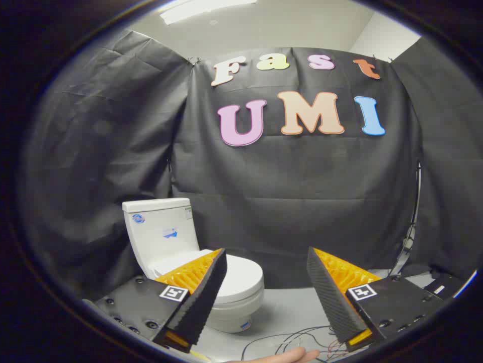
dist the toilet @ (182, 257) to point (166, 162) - 69 centimeters
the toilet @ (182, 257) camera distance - 70 centimeters
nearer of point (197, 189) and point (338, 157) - point (338, 157)
